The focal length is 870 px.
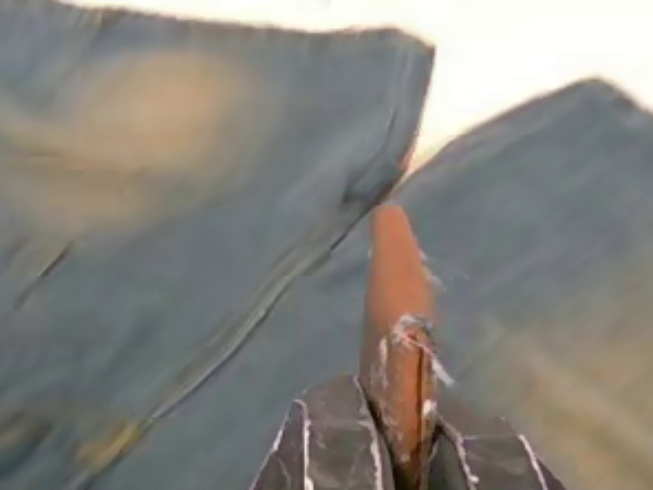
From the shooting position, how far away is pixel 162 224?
340mm

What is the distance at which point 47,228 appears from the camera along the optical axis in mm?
343

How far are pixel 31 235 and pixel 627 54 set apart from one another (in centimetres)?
31.5

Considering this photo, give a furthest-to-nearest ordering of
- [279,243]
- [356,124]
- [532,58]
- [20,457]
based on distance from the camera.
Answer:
[532,58] → [356,124] → [279,243] → [20,457]

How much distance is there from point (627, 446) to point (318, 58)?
0.240 meters

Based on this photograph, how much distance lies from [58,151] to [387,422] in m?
0.329

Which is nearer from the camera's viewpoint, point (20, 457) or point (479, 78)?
point (20, 457)

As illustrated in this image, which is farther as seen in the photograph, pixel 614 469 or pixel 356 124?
pixel 356 124

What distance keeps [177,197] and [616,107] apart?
206mm

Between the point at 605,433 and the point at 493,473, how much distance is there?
0.706 feet

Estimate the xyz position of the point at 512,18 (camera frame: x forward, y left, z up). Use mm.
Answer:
(481, -103, 123)

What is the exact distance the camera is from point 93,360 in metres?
0.286

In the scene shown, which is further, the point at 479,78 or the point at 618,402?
the point at 479,78

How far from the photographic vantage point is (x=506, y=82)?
1.419 ft

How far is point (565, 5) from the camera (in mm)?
495

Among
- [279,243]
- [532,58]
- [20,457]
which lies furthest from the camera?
[532,58]

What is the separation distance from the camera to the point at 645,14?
1.616 feet

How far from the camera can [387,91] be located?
40.4 cm

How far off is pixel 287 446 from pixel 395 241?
3.3 centimetres

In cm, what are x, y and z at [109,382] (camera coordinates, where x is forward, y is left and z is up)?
(27.9, 7.1, -4.6)

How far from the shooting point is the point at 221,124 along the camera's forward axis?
1.276 feet

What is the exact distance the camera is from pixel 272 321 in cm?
29.8

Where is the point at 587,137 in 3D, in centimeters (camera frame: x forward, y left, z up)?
(38.6, -11.7, 4.7)
